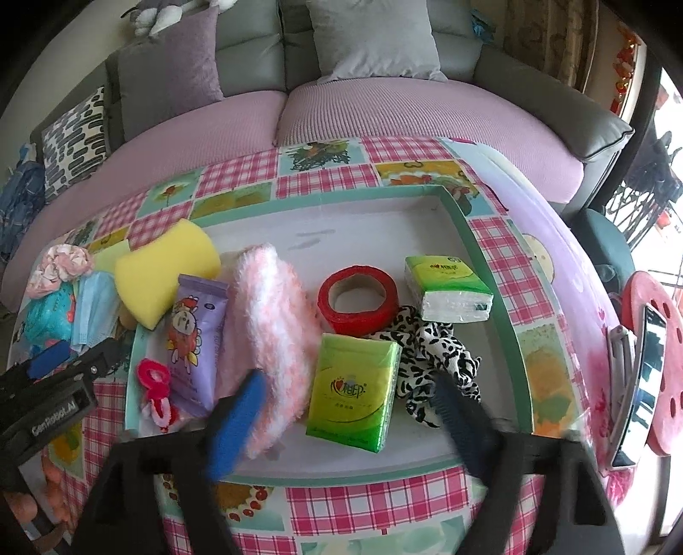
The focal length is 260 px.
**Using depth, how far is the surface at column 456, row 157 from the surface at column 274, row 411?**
38.5cm.

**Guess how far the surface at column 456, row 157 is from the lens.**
31.7cm.

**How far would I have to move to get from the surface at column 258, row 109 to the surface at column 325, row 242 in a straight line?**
57.5cm.

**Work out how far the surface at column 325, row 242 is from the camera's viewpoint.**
24.2cm.

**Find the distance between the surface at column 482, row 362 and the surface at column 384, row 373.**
8.6cm.

